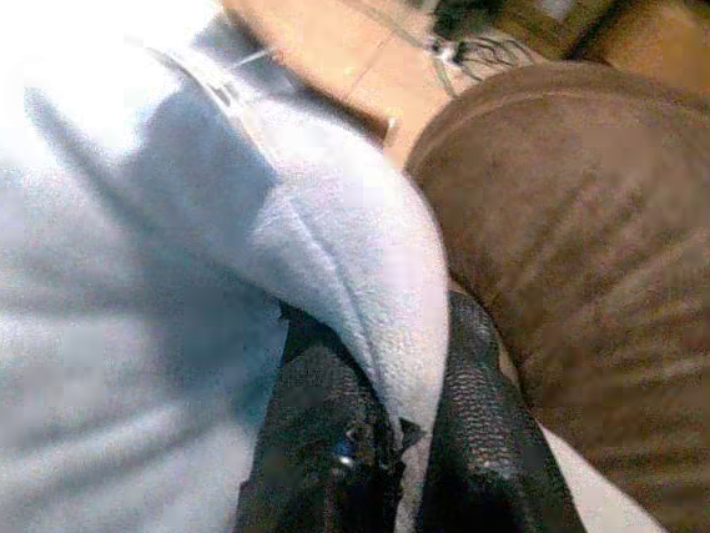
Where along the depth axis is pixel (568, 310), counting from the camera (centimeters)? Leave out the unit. 56.4
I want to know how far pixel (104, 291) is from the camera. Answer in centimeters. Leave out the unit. 9.7
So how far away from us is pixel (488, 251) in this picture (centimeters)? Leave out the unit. 62.0
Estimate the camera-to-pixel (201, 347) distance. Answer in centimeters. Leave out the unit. 9.8
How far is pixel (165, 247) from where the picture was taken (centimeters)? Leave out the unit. 9.5
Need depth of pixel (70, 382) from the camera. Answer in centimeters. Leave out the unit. 9.4
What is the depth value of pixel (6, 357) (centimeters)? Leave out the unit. 9.3
